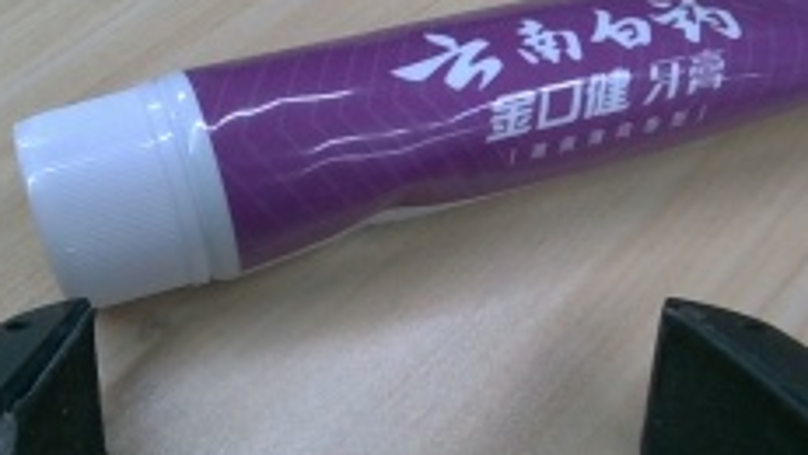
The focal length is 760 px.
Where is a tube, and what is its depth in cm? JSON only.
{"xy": [215, 166], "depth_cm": 9.9}
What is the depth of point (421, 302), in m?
0.119
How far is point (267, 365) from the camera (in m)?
0.113
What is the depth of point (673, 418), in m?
0.086
